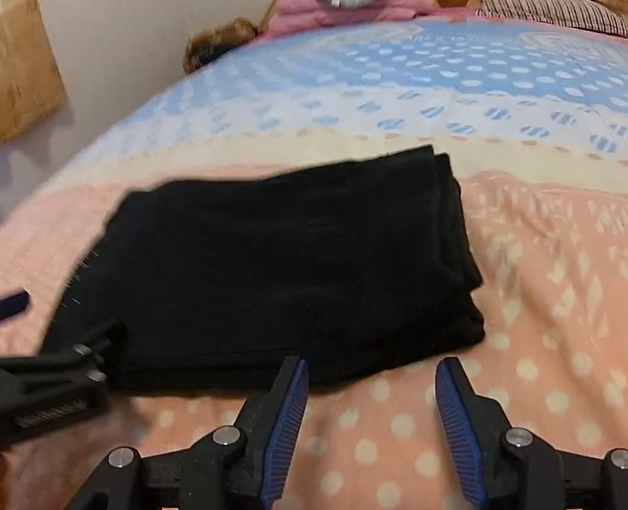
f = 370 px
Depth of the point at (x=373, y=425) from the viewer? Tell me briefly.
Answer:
From where the picture was taken, the point at (x=373, y=425) is about 136 millimetres away.
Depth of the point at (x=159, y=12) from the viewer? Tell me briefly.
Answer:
From where the picture was taken, the point at (x=159, y=12) is about 1553 millimetres away.
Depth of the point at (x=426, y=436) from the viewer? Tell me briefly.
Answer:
From where the picture was taken, the point at (x=426, y=436) is about 124 millimetres away.
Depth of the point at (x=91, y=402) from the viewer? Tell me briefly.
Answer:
From where the picture was taken, the point at (x=91, y=402) is about 138 millimetres away.
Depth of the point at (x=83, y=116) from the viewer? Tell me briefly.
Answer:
From where the picture was taken, the point at (x=83, y=116) is about 1351 millimetres away.
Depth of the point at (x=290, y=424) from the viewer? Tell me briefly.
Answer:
From where the picture was taken, the point at (x=290, y=424) is about 93 millimetres away.
